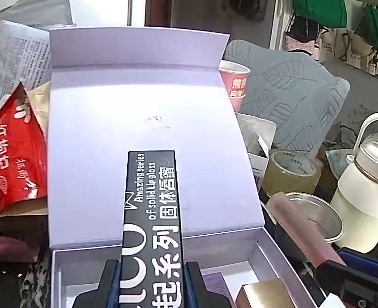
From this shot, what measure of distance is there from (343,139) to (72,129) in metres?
1.97

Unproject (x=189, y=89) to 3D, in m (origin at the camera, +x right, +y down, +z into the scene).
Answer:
(0.001, -0.080, 0.361)

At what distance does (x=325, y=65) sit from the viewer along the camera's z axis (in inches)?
78.65

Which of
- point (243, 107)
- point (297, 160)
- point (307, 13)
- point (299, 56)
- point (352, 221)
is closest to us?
point (352, 221)

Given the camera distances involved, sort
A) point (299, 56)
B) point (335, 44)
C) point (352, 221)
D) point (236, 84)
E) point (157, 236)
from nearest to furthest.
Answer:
1. point (157, 236)
2. point (352, 221)
3. point (236, 84)
4. point (299, 56)
5. point (335, 44)

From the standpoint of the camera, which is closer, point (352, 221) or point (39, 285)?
point (39, 285)

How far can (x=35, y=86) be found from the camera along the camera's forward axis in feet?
1.20

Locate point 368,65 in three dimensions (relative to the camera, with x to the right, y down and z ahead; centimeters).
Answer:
(151.6, -78.1, 204.6)

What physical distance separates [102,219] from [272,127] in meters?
0.30

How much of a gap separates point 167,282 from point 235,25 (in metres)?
2.56

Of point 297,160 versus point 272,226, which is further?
point 297,160

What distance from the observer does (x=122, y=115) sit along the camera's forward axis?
0.32 metres

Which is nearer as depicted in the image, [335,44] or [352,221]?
[352,221]

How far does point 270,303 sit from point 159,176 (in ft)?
0.59

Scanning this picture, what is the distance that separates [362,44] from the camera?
6.490ft

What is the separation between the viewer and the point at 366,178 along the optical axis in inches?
12.64

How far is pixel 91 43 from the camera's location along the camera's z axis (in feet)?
1.04

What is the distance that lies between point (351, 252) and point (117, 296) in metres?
0.14

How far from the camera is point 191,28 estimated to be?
3148mm

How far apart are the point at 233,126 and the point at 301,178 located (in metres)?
0.17

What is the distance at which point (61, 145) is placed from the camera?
278mm

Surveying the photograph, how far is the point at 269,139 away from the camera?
448mm

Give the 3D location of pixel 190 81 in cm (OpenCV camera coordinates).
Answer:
(0.3, -9.3, 36.9)
